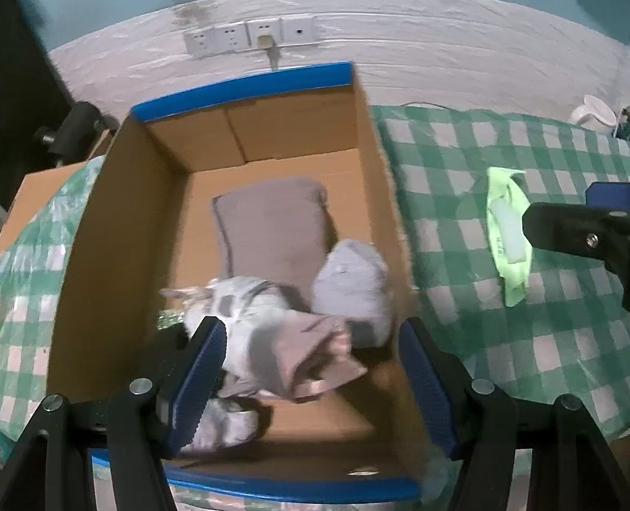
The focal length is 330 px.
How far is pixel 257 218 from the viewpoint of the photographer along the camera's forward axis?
0.276 metres

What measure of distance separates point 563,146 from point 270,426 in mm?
489

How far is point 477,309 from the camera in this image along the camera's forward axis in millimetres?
262

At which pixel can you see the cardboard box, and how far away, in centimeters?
[126,218], 26.5 centimeters

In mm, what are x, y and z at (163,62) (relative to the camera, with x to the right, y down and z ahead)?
(-423, -532, 720)

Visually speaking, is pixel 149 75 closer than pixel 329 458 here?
No

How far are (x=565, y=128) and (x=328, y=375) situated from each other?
0.470 metres

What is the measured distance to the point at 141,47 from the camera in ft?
2.181

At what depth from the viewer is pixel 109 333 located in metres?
0.226

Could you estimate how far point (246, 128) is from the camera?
306 millimetres

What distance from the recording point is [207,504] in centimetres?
19.7

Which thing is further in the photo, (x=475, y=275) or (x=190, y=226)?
(x=190, y=226)

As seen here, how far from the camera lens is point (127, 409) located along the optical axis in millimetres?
63

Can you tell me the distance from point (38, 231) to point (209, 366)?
16.75 inches

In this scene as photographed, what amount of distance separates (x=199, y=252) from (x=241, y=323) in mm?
173

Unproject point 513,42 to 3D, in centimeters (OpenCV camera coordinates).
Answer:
(52.0, -53.9, 58.7)

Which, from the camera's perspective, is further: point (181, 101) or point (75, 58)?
point (75, 58)

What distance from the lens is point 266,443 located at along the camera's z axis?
22.6cm

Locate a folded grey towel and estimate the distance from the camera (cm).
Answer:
(270, 224), 26.6 cm
